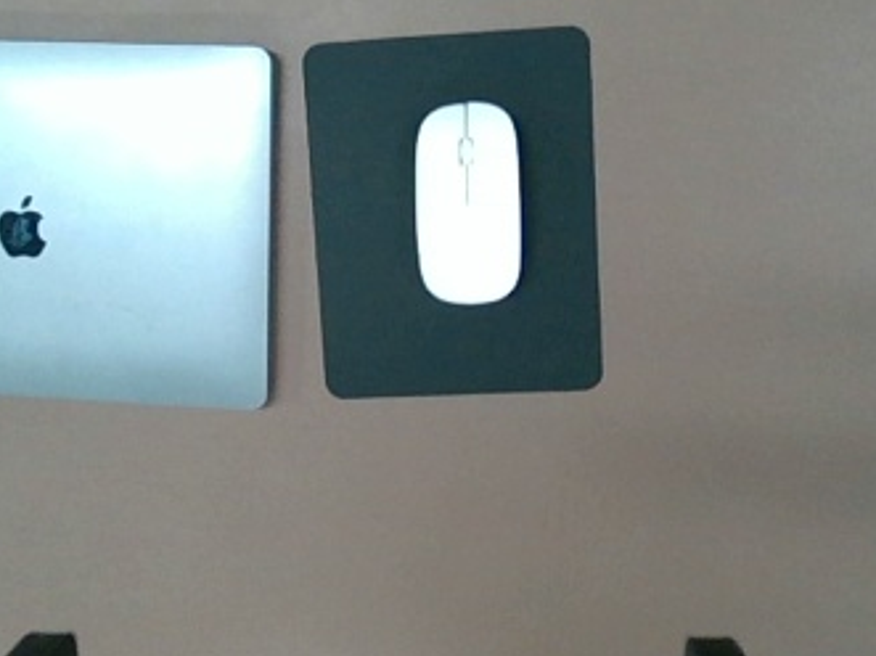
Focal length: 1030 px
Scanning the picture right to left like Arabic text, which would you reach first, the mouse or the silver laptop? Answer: The mouse.
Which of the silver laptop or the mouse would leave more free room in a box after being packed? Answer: The mouse.
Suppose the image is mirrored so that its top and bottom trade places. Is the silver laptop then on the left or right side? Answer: Left.
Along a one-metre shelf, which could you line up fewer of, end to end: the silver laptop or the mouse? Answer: The silver laptop.
